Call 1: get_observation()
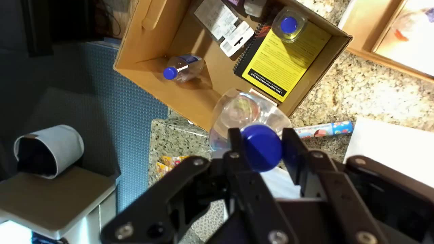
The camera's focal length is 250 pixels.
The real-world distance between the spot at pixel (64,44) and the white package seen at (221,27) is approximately 1195 mm.
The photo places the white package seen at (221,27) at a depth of 698 mm.
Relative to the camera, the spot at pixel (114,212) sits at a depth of 2386 mm.
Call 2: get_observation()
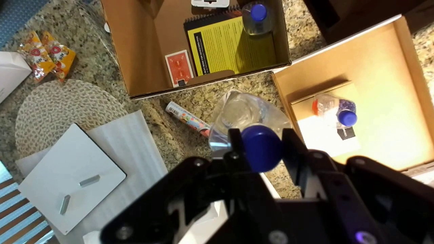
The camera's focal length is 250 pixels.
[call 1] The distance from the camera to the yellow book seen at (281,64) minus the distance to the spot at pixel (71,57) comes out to -1237 mm.
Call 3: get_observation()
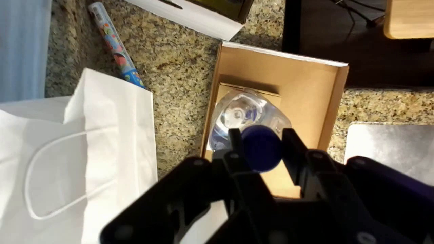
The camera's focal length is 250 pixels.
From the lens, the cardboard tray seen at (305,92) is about 658 mm away.
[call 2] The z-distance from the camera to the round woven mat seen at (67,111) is 663 mm.
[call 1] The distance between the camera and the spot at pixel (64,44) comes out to 1454 mm.
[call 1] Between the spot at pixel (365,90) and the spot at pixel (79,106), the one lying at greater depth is the spot at pixel (79,106).
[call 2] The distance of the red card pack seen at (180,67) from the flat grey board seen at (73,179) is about 432 mm.
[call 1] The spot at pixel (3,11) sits 1039 mm from the camera.
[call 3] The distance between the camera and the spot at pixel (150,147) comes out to 584 mm.
